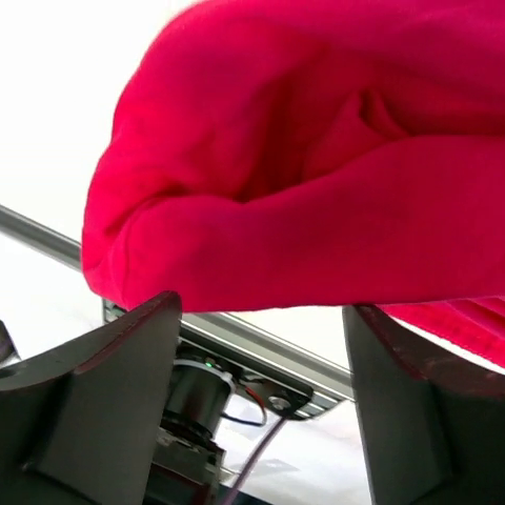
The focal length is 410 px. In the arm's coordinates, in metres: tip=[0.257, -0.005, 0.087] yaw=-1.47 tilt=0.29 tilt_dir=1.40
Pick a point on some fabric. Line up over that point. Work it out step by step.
Fabric: pixel (410, 157)
Spot straight below the gripper: (262, 297)
Gap right in the image ≈ 0.039 m
Gap up in the image ≈ 0.052 m
Image right, in the arm's axes = (cos(yaw), sin(yaw)) = (cos(-1.47), sin(-1.47)) = (0.101, -0.995)
Image up, in the arm's axes = (-sin(yaw), cos(yaw)) = (0.995, 0.101)
Move = gap right · image right + gap up · image up = 0.039 · (0.101, -0.995) + 0.052 · (0.995, 0.101) = (0.056, -0.034) m
New position = tip + move = (0.257, -0.005) + (0.056, -0.034) = (0.313, -0.039) m
Distance to move = √(0.056² + (-0.034)²) = 0.066 m
Lined up already (within 0.02 m)? 0.066 ≥ 0.02, so no
